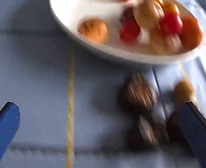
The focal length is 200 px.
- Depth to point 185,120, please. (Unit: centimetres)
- 10.5 cm
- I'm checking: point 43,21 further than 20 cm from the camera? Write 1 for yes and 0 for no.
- 1
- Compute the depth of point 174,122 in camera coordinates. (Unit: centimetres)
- 18.7 cm
